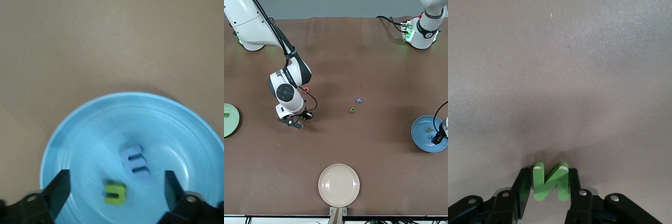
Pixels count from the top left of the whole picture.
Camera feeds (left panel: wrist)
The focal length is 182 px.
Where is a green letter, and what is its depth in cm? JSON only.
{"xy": [115, 192], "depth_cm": 19.9}
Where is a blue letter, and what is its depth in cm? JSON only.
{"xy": [134, 161], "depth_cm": 19.2}
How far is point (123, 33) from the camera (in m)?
0.195
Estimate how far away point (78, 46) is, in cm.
20.2
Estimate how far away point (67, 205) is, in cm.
20.7
